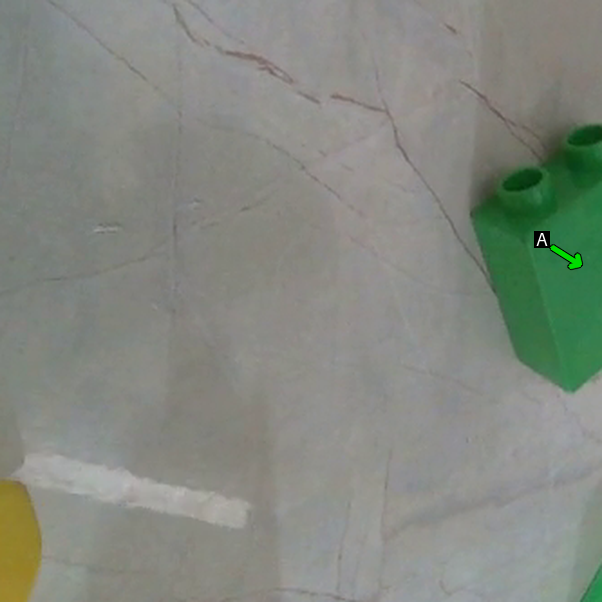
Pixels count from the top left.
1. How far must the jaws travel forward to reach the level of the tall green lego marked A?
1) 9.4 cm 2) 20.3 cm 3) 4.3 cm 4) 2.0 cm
3)
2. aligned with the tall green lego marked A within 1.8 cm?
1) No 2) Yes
1)
